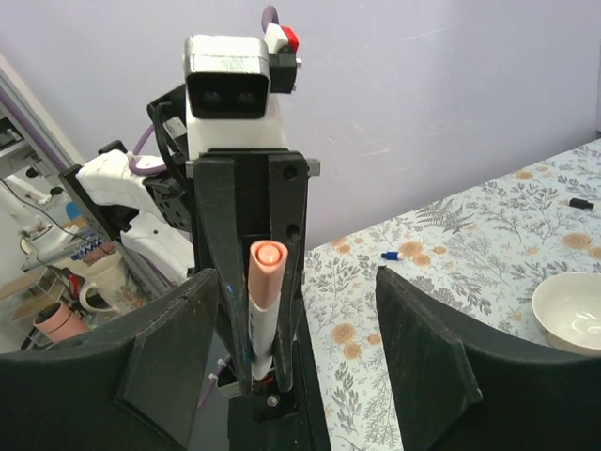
the orange-pink cap width:
0.4 inches
closer to viewer the orange-pink cap vs the white bowl:
the orange-pink cap
the white bowl near (x=566, y=301) ↔ the orange-pink cap near (x=268, y=254) distance:
20.1 inches
